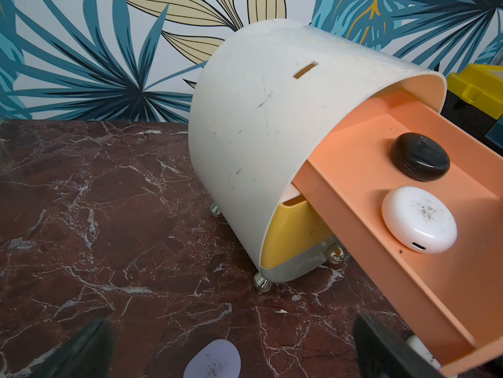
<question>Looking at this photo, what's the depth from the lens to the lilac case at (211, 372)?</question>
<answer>238 mm.</answer>
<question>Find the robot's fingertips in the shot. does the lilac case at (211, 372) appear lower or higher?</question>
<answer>Lower.</answer>
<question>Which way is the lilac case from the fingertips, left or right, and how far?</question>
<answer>20 mm left.</answer>
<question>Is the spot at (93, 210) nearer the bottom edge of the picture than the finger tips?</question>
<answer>No.</answer>
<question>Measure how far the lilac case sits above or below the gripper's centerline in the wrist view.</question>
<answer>169 mm down.</answer>
